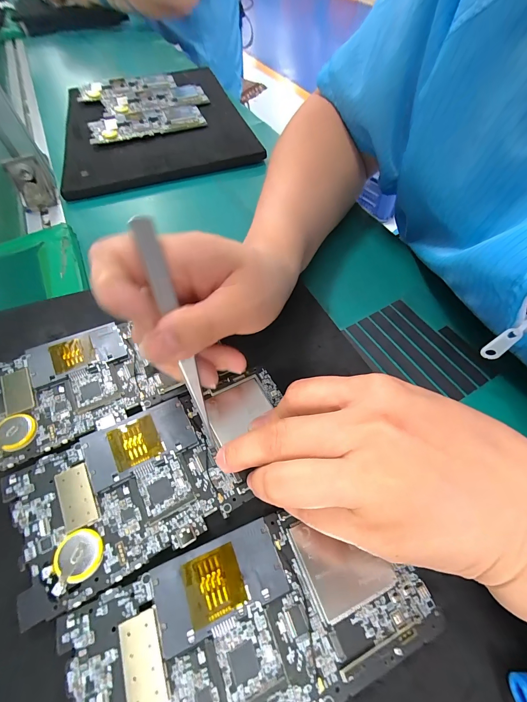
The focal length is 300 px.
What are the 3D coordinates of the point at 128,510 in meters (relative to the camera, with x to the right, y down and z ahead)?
(-0.069, 0.082, 0.154)

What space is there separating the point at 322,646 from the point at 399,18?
364 millimetres

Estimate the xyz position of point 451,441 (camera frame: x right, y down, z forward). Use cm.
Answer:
(7.3, 3.5, 11.8)

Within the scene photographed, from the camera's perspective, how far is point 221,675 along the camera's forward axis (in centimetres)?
12.3

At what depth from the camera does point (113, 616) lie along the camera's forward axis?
0.130 meters

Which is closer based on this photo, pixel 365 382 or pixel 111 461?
pixel 365 382

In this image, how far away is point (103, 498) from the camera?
0.511 feet

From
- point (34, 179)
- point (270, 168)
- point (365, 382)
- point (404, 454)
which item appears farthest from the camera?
point (34, 179)

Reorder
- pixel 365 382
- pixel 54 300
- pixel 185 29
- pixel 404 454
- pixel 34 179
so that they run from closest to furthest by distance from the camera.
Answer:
pixel 404 454
pixel 365 382
pixel 54 300
pixel 34 179
pixel 185 29

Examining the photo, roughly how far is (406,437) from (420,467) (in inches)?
0.44

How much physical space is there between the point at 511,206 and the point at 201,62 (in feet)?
3.520

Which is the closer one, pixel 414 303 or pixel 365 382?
pixel 365 382

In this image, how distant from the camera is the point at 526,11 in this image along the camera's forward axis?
0.473 ft

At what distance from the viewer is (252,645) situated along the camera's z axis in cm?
12.9

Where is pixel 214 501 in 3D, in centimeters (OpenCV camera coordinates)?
(-2.6, 8.1, 16.2)

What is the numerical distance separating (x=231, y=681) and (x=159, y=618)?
0.038 m

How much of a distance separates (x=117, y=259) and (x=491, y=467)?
0.173m

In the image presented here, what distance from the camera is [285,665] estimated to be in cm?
12.6

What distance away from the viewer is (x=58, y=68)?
711 mm

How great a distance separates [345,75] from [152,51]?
2.602 feet

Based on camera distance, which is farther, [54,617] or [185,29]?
[185,29]

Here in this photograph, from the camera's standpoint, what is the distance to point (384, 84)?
0.222 metres

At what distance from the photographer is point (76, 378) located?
193 millimetres
